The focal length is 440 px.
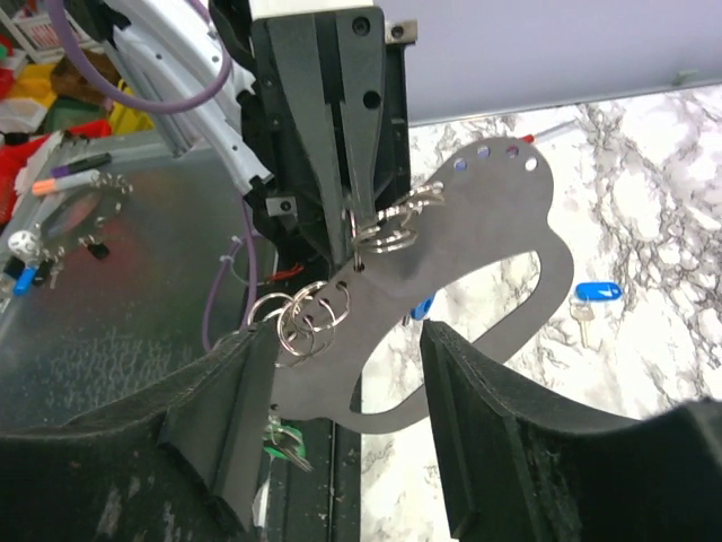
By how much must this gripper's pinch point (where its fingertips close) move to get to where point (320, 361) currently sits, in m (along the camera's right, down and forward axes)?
(-0.011, 0.014, 0.018)

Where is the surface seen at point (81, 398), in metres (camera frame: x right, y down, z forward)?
(-0.346, 0.152, 0.536)

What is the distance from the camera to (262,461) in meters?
0.45

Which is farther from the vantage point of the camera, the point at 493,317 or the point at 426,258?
the point at 493,317

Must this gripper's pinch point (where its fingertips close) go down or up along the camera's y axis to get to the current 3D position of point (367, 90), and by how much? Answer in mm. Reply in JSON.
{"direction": "up", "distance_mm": 99}

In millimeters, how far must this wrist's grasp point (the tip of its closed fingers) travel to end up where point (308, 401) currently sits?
41

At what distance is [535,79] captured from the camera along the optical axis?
27.69 inches

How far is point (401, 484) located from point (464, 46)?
23.82 inches

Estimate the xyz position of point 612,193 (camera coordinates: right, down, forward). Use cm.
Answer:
(31.9, -10.4, 56.6)

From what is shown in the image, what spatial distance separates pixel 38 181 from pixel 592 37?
3.176 ft

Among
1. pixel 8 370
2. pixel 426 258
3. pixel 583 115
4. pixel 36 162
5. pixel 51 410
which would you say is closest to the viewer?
pixel 426 258

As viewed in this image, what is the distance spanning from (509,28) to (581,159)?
221 millimetres

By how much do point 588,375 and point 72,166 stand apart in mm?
888

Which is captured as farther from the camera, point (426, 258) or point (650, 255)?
point (650, 255)

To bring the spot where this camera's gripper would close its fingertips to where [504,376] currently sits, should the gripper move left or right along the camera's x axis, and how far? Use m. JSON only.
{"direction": "right", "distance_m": 0.035}

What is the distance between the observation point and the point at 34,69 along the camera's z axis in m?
2.00

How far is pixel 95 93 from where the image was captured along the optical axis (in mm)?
1952

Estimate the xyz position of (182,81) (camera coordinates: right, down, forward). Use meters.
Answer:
(-0.176, -0.186, 0.424)

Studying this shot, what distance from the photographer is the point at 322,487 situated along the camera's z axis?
17.03 inches

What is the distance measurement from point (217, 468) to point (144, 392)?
2.2 cm

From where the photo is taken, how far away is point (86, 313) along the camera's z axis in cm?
61.2

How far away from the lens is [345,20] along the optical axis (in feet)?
0.62

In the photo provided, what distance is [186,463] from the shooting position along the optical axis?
0.252 feet

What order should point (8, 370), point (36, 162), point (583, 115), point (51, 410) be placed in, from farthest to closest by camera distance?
point (36, 162) > point (583, 115) > point (8, 370) > point (51, 410)

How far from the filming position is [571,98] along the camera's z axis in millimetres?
729

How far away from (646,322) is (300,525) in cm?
40.8

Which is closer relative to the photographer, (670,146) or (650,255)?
(650,255)
